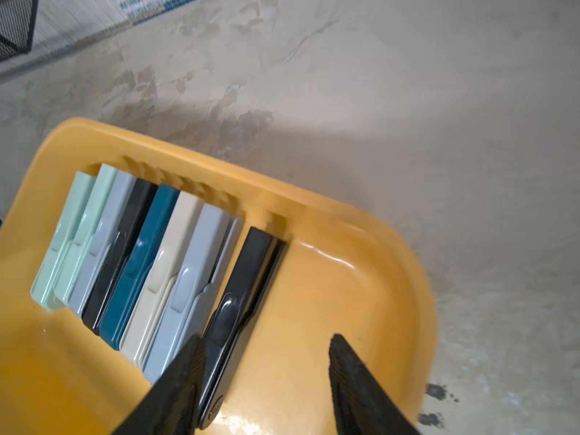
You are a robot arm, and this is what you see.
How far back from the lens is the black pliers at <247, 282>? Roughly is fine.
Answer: about 0.18 meters
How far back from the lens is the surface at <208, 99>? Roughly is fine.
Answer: about 0.27 meters
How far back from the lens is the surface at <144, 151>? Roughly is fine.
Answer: about 0.19 meters
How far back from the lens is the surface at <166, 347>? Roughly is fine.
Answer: about 0.18 meters
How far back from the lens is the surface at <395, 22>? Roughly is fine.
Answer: about 0.23 meters
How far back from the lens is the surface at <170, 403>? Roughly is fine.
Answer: about 0.06 meters
